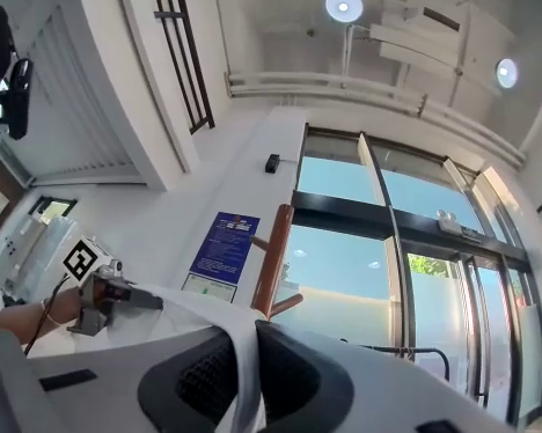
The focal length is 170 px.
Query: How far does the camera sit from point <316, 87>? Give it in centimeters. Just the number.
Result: 246
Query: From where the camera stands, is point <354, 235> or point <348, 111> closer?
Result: point <354, 235>
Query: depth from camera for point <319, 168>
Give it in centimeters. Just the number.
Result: 206
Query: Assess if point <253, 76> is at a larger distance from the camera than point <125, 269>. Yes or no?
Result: Yes.
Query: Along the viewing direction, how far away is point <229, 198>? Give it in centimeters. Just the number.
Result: 125
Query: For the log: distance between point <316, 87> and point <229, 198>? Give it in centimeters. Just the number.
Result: 251
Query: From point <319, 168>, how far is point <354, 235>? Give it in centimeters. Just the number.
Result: 95
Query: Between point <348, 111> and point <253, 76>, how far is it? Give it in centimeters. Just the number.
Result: 165
